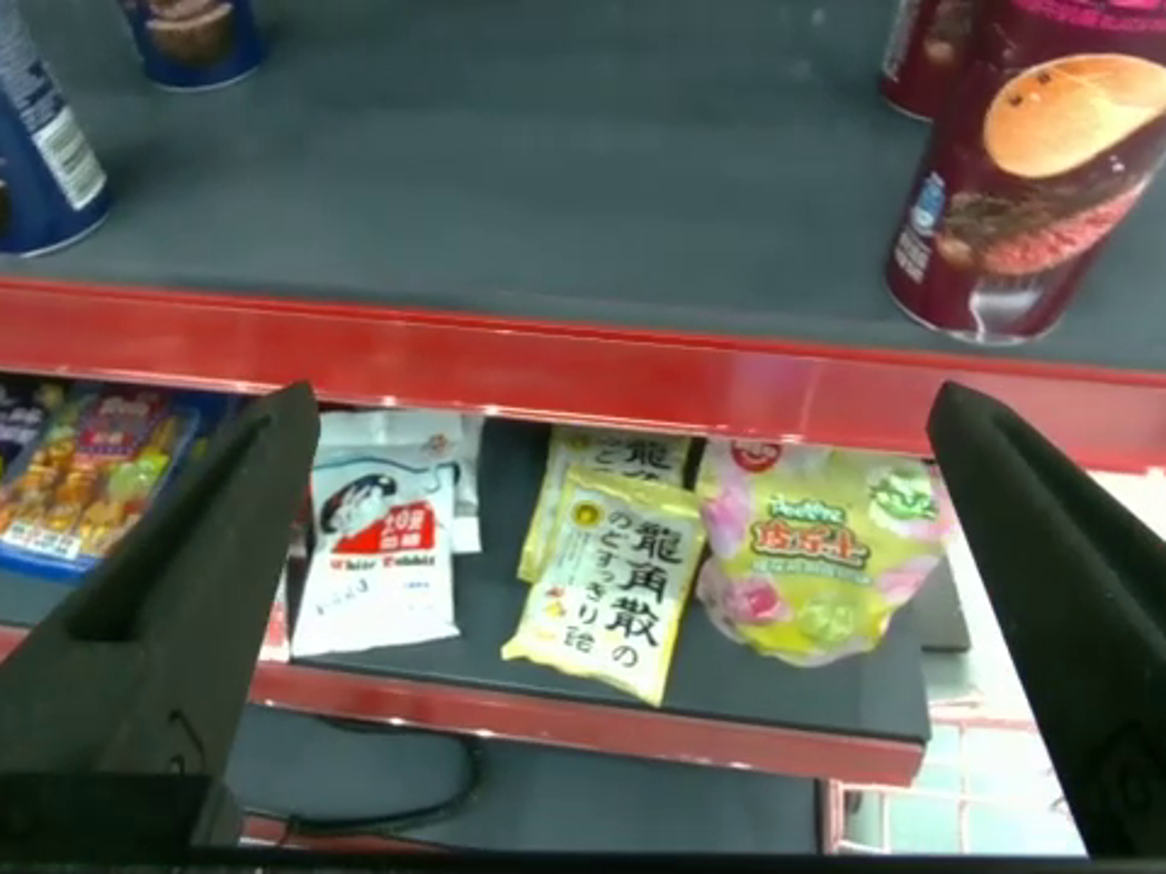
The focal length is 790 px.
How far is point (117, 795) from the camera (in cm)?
6.3
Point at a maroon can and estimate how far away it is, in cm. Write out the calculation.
Location: (1060, 122)
Endpoints: (961, 82), (1142, 192)
Span in the image = √((1142 − 961)² + (192 − 82)²) = 212 px
Actual span ≈ 6.3 cm
Depth = focal length × actual span / span in the image = 790 × 6.3 / 212 = 23.5 cm
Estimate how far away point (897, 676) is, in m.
0.63
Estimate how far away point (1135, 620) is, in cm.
8.1
